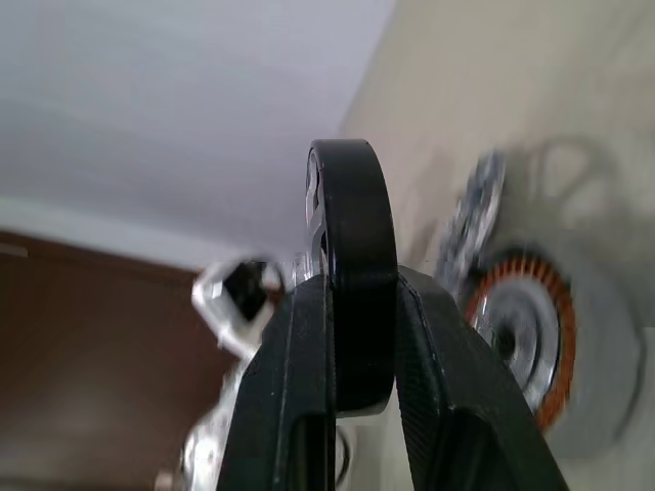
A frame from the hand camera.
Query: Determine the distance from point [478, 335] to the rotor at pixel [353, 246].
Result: around 31 mm
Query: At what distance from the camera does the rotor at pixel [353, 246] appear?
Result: around 88 mm
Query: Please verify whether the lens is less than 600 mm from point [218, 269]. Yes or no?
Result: yes
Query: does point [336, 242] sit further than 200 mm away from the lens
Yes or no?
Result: no
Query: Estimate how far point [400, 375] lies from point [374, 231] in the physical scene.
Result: around 31 mm
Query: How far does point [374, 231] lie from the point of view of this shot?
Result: around 90 mm
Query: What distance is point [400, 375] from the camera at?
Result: around 80 mm
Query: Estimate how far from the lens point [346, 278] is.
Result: around 85 mm
